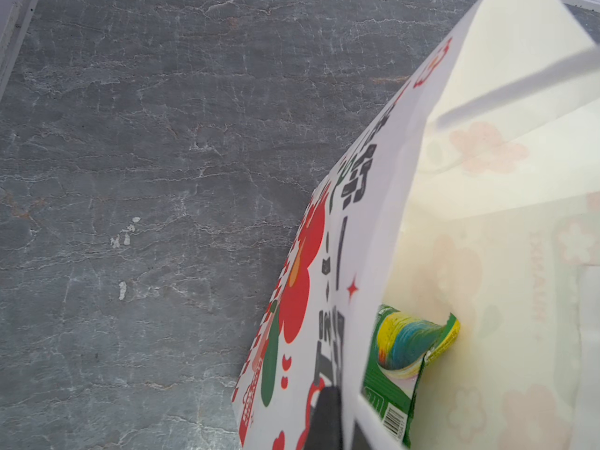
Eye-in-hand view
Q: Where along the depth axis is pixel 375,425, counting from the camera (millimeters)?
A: 67 millimeters
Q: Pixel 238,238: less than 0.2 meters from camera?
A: no
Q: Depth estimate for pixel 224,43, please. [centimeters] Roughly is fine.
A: 40 centimeters
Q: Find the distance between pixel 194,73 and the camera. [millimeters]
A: 393 millimeters
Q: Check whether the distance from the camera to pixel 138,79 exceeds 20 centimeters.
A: yes
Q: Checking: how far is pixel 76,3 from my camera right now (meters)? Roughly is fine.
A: 0.41 meters
